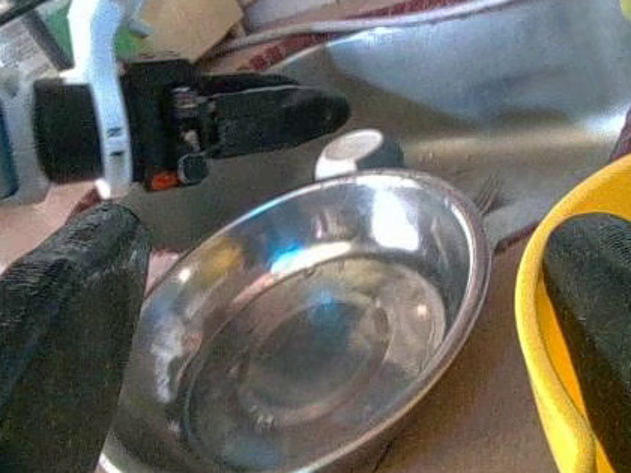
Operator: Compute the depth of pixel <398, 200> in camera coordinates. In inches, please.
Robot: 9.3
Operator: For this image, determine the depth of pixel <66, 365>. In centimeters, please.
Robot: 7.0
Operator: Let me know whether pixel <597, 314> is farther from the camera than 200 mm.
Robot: no
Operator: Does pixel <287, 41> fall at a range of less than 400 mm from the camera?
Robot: no
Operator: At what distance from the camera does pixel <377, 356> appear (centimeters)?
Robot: 21.4
